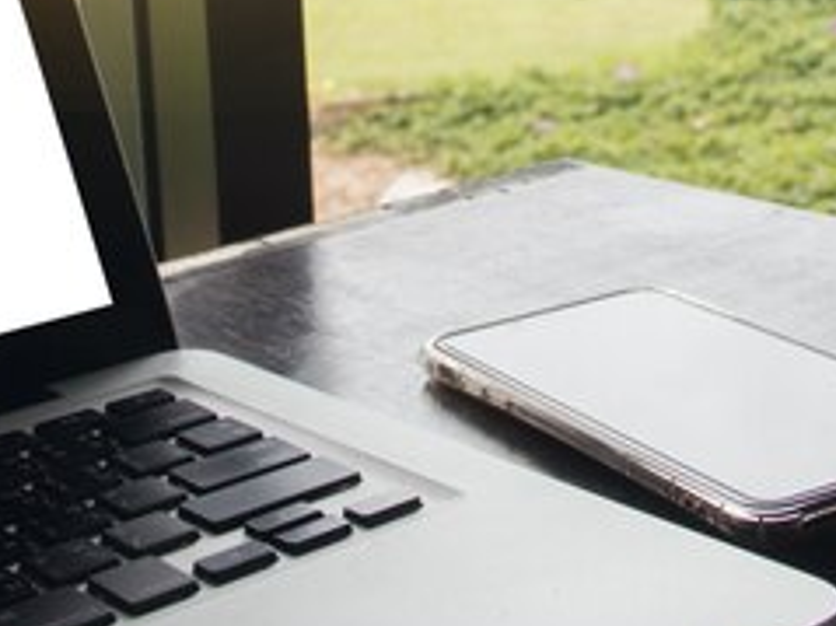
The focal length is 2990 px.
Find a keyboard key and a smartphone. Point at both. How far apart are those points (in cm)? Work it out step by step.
Keyboard key: pixel (267, 494), depth ≈ 57.5 cm
Smartphone: pixel (725, 410), depth ≈ 60.2 cm
Offset across the image ≈ 9.1 cm
Depth offset = 60.2 - 57.5 = 2.7 cm
Straight-line distance = √(offset across the image² + depth offset²) = √(9.1² + 2.7²) = 9.5 cm
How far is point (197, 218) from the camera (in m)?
0.766
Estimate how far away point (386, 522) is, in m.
0.573
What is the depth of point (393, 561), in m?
0.566
